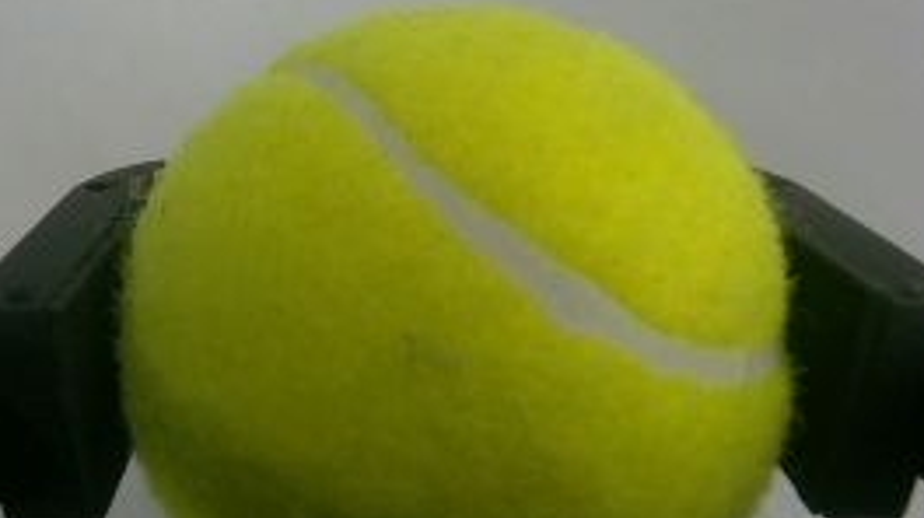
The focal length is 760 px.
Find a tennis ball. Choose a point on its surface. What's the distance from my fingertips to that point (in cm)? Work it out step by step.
Where the fingertips would meet: at (433, 271), depth ≈ 11.2 cm
Tennis ball: at (460, 390), depth ≈ 6.0 cm
Ahead = object depth - fingertip depth = 6.0 - 11.2 = -5.2 cm
Right of the fingertips ≈ -0.2 cm
Down from the fingertips ≈ 0.6 cm
Total distance = √(ahead² + right² + down²) = √((-5.2)² + (-0.2)² + 0.6²) = 5.2 cm
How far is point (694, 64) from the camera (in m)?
0.152
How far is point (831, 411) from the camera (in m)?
0.077
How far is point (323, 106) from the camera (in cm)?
6.9
